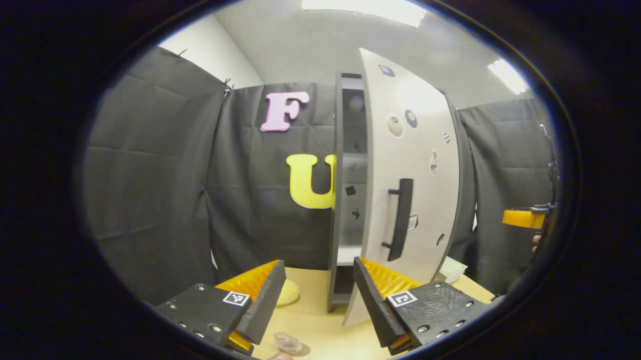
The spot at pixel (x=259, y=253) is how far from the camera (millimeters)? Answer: 823 mm
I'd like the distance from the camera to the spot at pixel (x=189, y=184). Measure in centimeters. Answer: 64.9 cm
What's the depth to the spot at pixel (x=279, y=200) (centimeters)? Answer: 81.4 cm
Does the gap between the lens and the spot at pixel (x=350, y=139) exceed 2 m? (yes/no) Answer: no
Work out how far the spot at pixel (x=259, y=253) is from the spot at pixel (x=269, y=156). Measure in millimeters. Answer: 653 mm
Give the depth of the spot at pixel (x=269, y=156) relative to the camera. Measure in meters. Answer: 0.830 m
